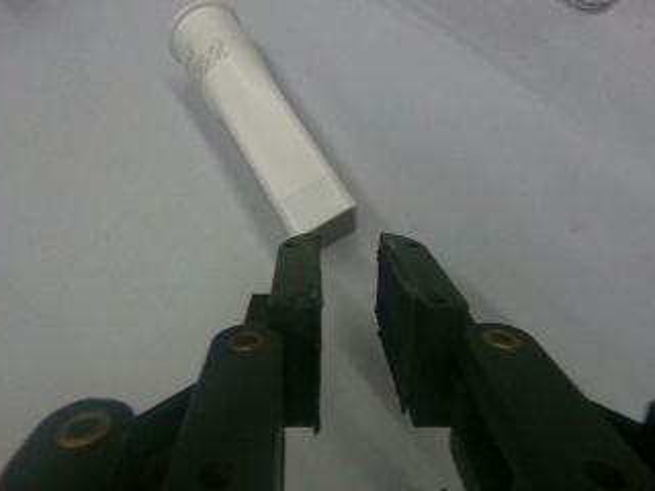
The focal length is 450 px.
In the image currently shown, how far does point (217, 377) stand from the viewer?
6.1 centimetres

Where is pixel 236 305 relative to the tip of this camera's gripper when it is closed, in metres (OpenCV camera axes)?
(-0.032, 0.012, 0.021)

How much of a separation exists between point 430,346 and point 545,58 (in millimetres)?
124

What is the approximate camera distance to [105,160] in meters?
0.157

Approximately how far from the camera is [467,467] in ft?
0.218

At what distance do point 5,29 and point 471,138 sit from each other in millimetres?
201

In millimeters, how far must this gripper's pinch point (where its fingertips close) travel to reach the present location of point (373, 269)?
22

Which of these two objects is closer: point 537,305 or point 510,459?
point 510,459

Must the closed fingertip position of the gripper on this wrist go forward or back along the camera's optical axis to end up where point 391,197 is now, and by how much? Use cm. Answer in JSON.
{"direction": "forward", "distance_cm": 2.8}

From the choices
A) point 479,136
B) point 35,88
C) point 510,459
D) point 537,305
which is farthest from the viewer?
point 35,88

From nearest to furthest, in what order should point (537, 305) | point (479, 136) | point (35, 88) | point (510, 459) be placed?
1. point (510, 459)
2. point (537, 305)
3. point (479, 136)
4. point (35, 88)

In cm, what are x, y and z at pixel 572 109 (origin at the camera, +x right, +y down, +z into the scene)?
(7.8, -4.3, 14.4)

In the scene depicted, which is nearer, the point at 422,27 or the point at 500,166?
the point at 500,166

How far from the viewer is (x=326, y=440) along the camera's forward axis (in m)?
0.118

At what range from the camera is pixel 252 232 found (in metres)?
0.141

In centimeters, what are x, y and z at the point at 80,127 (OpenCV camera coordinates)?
(-9.3, -4.5, 16.4)

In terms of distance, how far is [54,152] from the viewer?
0.161m

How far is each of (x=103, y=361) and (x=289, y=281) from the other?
84 millimetres

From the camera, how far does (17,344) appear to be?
5.37 inches

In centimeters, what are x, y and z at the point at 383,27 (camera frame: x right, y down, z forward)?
(2.1, -8.1, 16.5)

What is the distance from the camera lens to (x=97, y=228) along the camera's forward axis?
0.485 feet

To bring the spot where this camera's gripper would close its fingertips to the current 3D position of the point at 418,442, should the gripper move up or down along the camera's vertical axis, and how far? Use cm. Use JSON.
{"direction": "down", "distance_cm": 4.5}

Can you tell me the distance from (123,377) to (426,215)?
0.337ft

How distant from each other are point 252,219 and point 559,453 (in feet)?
0.362

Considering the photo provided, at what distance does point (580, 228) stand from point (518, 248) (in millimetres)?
19

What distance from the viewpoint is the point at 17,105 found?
17.1 cm
